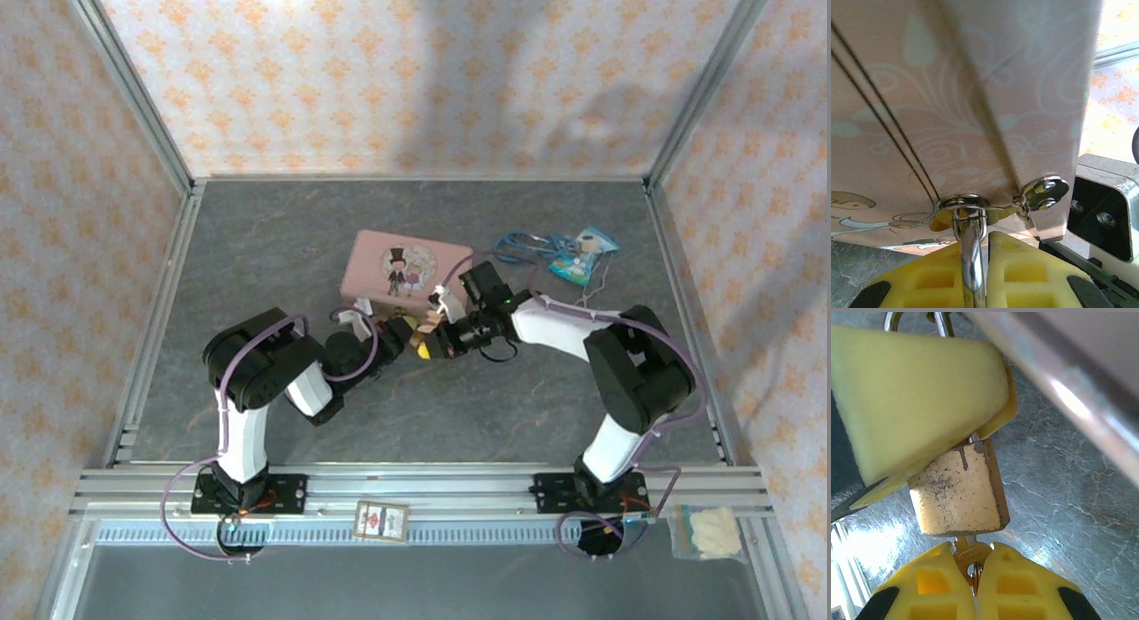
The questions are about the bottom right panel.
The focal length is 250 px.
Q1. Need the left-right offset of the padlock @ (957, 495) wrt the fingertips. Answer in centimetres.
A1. 0.6 cm left

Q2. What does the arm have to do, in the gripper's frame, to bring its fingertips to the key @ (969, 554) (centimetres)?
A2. 0.3 cm left; 1.0 cm up; 0.8 cm back

